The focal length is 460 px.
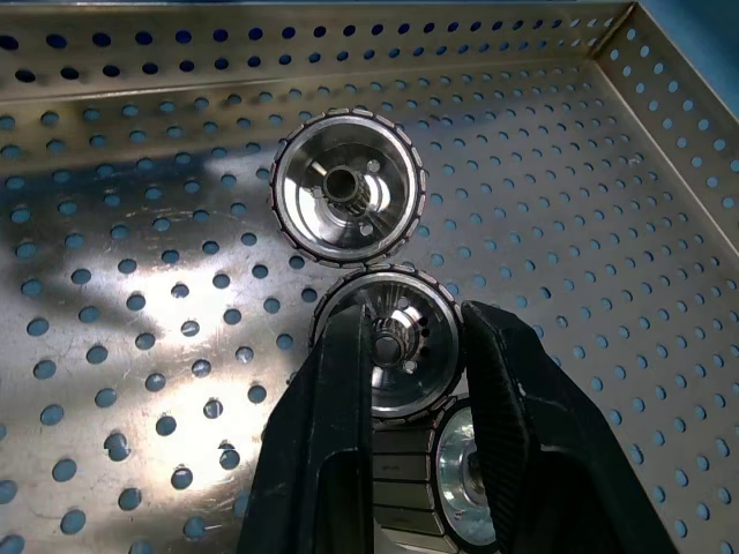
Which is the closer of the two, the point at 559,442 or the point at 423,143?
the point at 559,442

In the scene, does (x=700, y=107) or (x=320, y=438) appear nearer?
(x=320, y=438)

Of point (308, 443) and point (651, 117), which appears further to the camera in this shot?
point (651, 117)

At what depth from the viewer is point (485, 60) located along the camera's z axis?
26.4cm

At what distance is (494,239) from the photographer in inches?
8.35

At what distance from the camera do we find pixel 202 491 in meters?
0.139

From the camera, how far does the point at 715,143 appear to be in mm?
254

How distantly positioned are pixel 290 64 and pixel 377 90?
4.6 centimetres

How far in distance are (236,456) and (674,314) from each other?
21.3 cm

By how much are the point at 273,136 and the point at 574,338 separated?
16.1 centimetres

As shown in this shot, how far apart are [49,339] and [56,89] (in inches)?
4.10

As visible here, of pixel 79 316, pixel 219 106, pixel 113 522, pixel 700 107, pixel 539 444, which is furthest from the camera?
pixel 700 107

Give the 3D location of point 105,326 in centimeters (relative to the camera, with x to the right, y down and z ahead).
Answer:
(-8.8, 1.6, 15.1)

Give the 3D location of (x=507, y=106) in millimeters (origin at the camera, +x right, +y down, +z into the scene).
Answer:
(80, -98, 256)

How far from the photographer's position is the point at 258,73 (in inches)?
8.31

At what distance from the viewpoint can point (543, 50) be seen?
0.278 meters

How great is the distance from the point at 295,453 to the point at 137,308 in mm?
119

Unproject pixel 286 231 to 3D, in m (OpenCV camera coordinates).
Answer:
(-0.020, -0.012, 0.116)

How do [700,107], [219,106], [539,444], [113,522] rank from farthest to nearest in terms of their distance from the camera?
[700,107], [219,106], [113,522], [539,444]

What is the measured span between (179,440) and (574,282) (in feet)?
0.591

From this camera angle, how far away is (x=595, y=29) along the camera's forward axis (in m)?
0.278

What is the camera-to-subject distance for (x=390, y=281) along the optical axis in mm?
109

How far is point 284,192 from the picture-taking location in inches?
4.57
